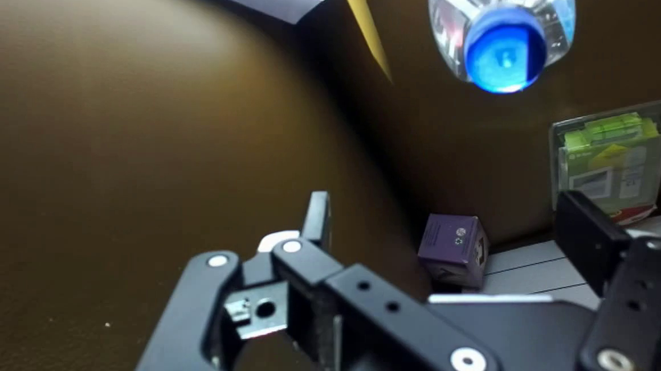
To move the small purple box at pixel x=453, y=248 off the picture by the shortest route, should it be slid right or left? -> right
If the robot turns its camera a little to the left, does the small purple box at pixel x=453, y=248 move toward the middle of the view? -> no
